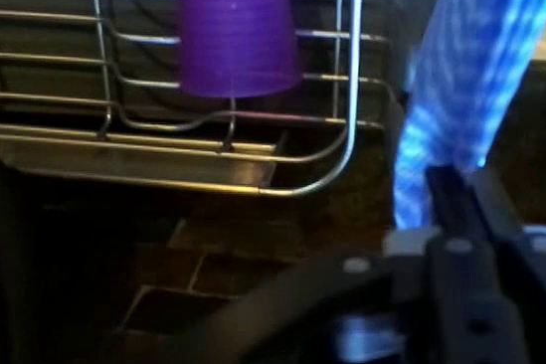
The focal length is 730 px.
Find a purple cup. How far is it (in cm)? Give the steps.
Position in the image: (240, 54)
Opposite edges: (180, 16), (291, 16)
Apparent size = 291 - 180 = 111 px
True size ≈ 6.4 cm
Distance from the camera = focal length × true size / apparent size = 730 × 6.4 / 111 = 42.1 cm
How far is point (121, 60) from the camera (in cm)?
50.6
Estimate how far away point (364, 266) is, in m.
0.12
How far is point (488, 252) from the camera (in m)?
0.12
